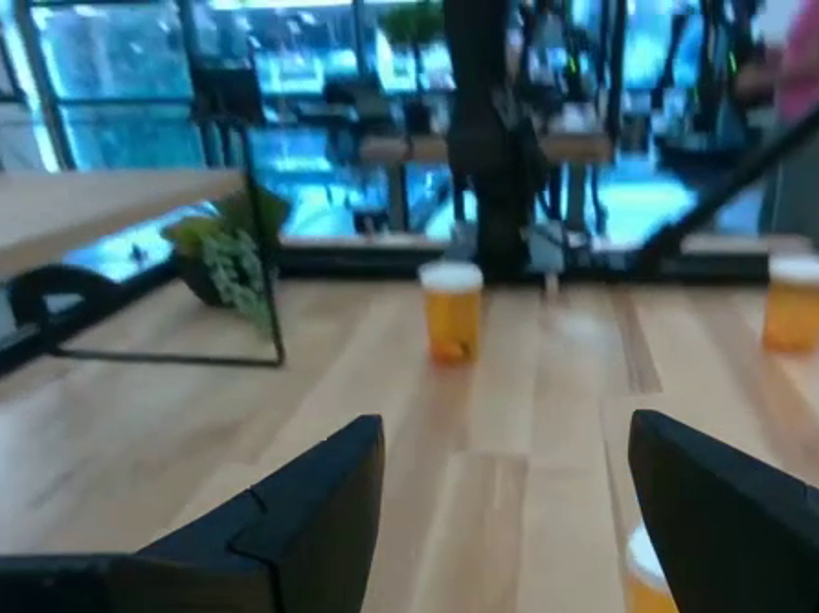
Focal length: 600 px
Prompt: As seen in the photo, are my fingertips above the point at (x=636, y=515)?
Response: yes

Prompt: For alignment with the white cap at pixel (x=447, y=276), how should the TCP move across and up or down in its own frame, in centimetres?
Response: left: 1.4, then down: 5.2

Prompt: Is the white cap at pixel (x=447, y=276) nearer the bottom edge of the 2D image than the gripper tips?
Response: no

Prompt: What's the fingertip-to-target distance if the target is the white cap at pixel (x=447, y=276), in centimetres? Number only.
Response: 33.2

